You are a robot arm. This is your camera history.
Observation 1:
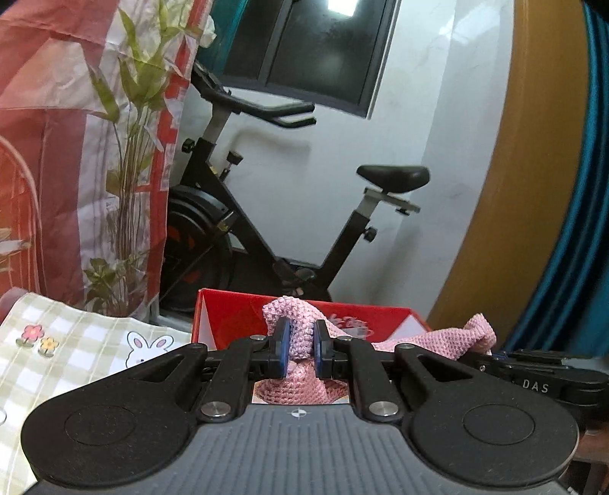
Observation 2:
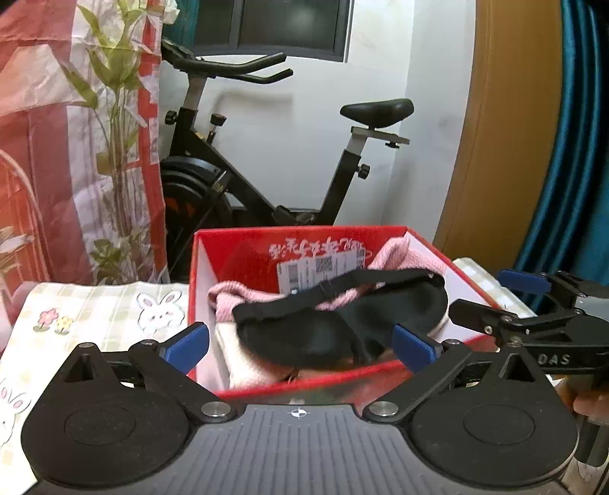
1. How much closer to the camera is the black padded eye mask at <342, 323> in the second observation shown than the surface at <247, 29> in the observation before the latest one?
0.803 metres
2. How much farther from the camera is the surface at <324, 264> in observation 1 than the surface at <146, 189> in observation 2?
0.248 metres
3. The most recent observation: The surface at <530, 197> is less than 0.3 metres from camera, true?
no
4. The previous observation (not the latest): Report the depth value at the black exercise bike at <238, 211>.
0.963 metres
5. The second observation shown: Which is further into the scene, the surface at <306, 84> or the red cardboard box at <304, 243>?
the surface at <306, 84>
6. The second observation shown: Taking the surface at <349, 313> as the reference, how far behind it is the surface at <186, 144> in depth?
0.595 metres
